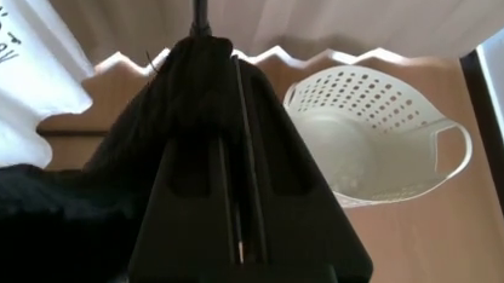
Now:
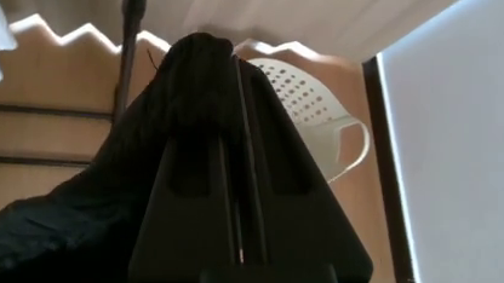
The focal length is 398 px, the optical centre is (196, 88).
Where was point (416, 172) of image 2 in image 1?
out of view
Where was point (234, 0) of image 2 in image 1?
[306, 12]
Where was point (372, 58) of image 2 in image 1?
[471, 54]
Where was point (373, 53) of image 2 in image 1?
[472, 48]
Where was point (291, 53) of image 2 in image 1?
[376, 60]
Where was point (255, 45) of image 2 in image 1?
[332, 54]
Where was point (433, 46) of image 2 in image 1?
out of view
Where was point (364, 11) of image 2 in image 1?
[452, 5]
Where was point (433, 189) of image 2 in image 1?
out of view
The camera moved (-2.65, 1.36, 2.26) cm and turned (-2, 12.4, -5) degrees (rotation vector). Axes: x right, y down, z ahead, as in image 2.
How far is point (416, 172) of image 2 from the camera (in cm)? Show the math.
Match in image 1: out of view, so can't triangulate
Depth ≈ 129.1 cm
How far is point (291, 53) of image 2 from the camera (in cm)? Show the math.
Match in image 1: (376, 60)
Lens distortion: small
Corrected for the turn = (376, 60) rotated by (2, -12.4, 5) degrees = (283, 60)
Shift in x = 283 - 291 = -8 px, too small to triangulate
Depth ≈ 152.6 cm
